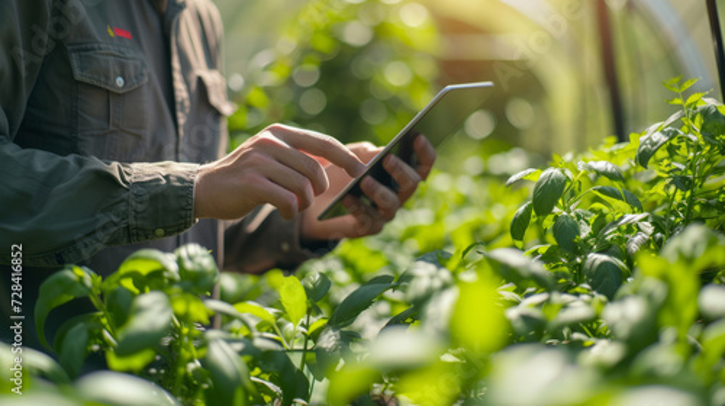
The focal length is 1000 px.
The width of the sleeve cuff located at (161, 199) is 0.06 meters.
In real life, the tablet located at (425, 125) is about 0.24 meters long.
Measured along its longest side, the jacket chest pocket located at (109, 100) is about 0.13 meters.
